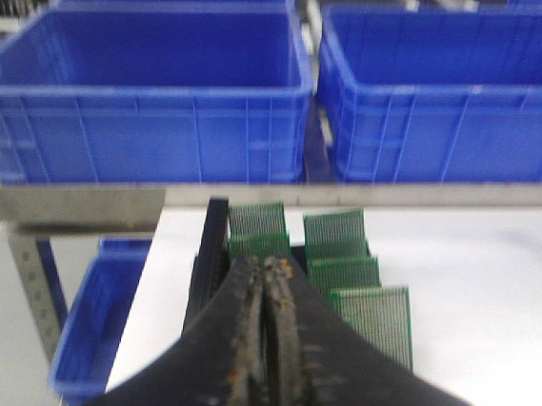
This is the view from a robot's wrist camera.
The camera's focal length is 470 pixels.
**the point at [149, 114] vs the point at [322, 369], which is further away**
The point at [149, 114].

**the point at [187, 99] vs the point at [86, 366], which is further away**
The point at [86, 366].

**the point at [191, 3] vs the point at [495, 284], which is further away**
The point at [191, 3].

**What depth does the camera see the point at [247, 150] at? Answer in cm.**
59.7cm.

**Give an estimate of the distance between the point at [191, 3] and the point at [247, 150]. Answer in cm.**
61.6cm.

